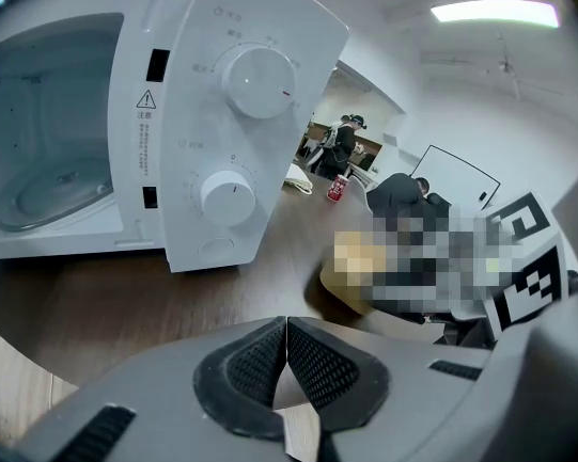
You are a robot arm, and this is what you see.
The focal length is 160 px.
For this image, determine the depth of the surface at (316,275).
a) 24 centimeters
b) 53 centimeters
a
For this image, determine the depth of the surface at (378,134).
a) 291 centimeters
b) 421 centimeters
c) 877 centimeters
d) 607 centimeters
a
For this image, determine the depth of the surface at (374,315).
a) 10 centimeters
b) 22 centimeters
b
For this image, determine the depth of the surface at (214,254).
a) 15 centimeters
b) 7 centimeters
a
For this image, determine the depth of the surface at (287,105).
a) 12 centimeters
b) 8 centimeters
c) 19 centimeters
b
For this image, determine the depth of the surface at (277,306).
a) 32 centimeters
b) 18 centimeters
b
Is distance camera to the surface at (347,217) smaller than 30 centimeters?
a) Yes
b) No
b
